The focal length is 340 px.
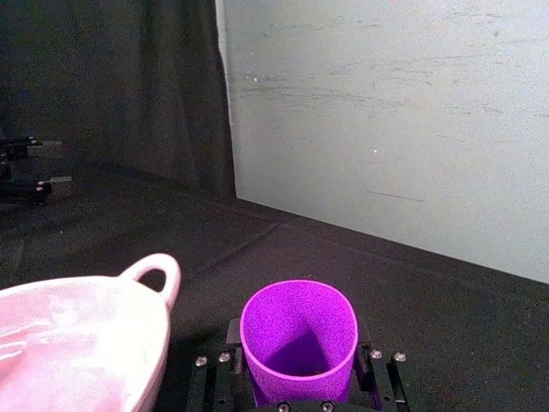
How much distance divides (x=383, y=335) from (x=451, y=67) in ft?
1.644

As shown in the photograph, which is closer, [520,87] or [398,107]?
[520,87]

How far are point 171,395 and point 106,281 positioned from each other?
90 millimetres

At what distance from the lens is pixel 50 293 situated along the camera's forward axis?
23.6 cm

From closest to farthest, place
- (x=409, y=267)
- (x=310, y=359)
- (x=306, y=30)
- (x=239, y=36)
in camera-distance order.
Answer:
(x=310, y=359) < (x=409, y=267) < (x=306, y=30) < (x=239, y=36)

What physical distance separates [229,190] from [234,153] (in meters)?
0.107

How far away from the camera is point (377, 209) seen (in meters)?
0.736

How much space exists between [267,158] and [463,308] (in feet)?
2.133

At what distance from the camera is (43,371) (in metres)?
0.220

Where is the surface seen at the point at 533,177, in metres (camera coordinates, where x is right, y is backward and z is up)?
(0.425, -0.547, 0.048)

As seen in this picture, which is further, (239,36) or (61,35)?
(239,36)

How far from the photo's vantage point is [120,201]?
1.835ft

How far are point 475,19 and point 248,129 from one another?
21.19 inches

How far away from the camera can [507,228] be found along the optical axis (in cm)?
59.4

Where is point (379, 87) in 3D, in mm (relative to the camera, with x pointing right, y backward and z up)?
(205, -653, 232)

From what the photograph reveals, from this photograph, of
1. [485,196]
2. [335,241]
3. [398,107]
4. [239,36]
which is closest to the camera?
[335,241]

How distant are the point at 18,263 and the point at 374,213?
0.629m

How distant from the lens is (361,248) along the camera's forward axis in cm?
39.6

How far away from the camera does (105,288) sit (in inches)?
9.41

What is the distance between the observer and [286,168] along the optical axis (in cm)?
85.4

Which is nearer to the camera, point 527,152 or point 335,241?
point 335,241

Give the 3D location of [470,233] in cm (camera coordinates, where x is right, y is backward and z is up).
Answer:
(37.1, -63.4, -5.2)

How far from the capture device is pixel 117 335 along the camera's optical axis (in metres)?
0.235
